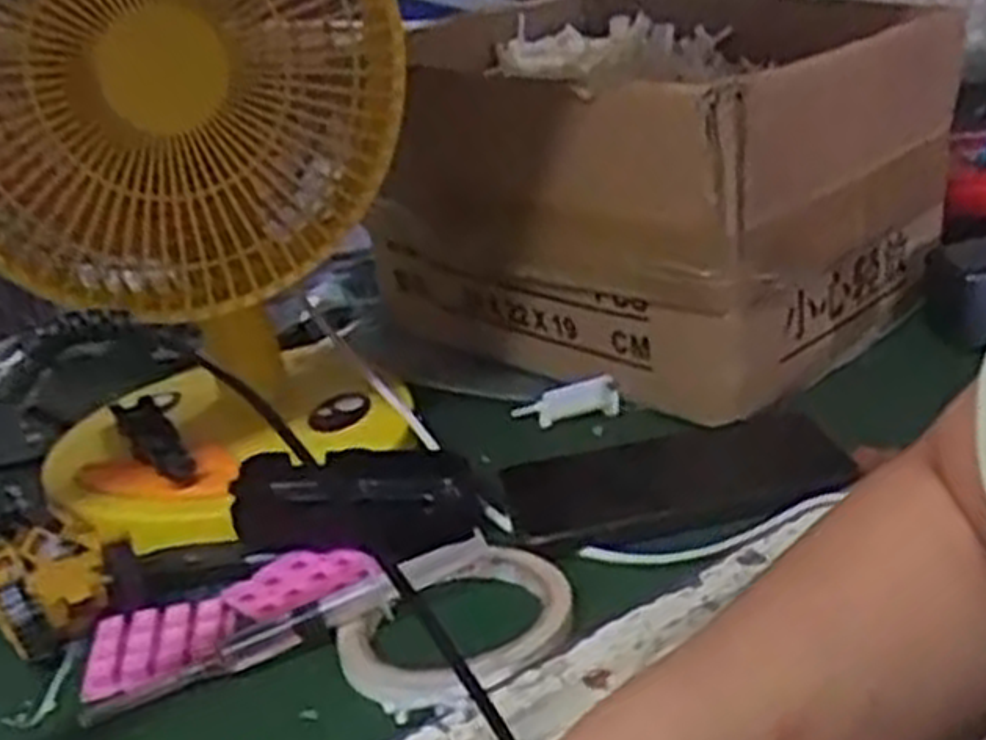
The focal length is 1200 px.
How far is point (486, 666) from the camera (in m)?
0.498
